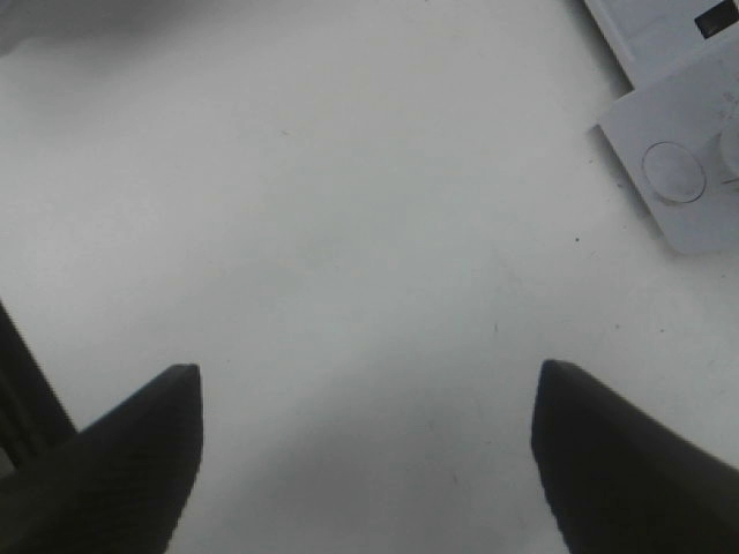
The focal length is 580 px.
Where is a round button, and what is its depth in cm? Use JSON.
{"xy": [676, 176], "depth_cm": 30.3}
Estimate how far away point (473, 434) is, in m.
0.31
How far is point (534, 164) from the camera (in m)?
0.34
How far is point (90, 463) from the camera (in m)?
0.08
